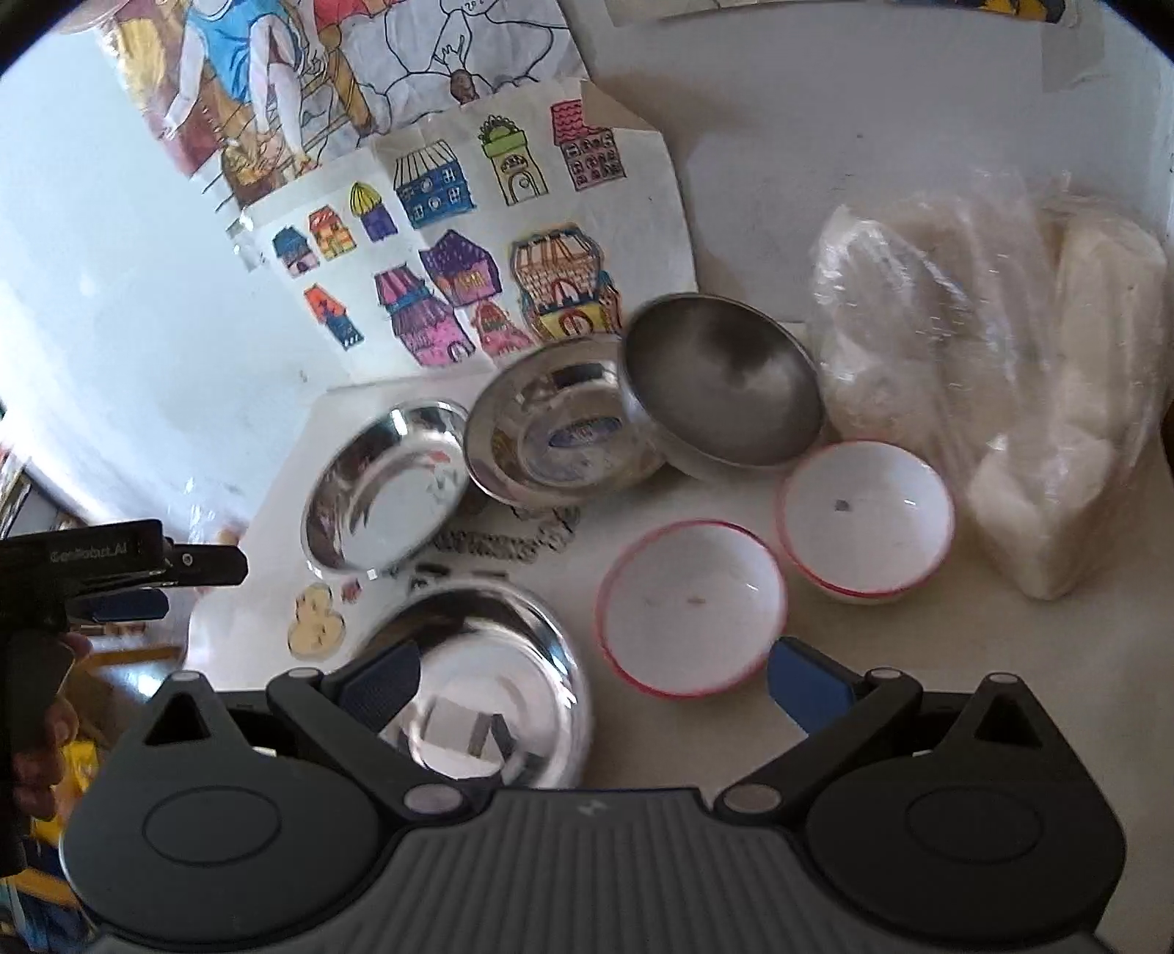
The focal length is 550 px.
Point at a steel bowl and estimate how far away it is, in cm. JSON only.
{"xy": [719, 389], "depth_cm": 31.9}
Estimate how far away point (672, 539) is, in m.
0.278
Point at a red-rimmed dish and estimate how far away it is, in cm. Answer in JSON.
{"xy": [690, 610], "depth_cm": 28.1}
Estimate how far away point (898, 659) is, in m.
0.227
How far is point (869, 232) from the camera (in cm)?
19.2
